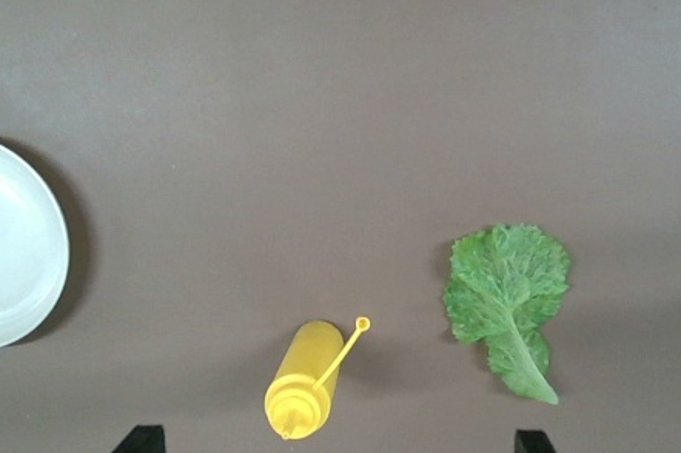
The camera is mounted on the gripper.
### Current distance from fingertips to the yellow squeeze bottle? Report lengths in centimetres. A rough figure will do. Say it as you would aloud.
Twenty-six centimetres.

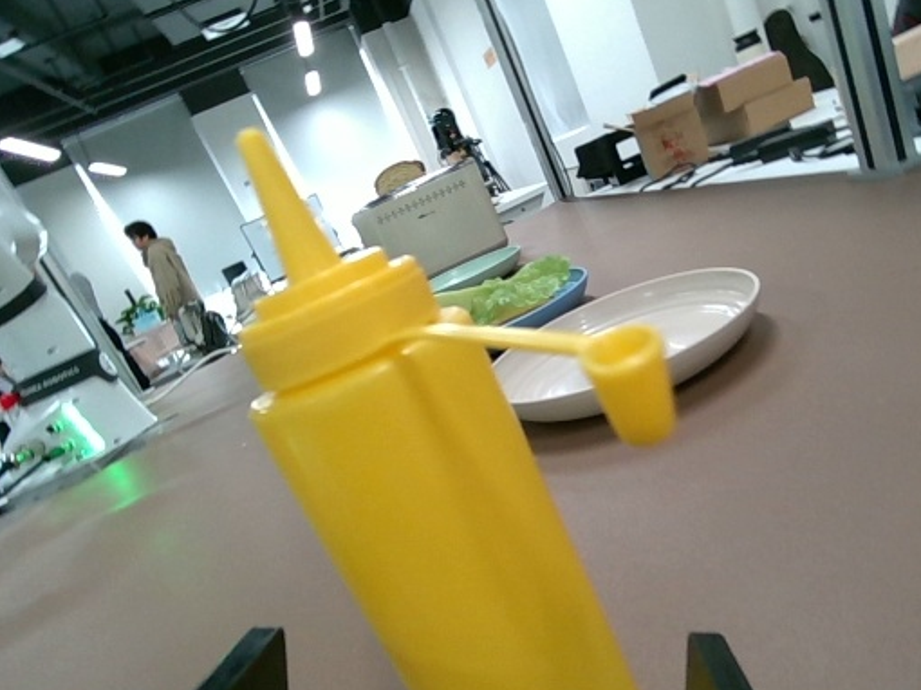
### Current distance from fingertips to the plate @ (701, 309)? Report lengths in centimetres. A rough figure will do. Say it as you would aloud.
Thirty-eight centimetres.

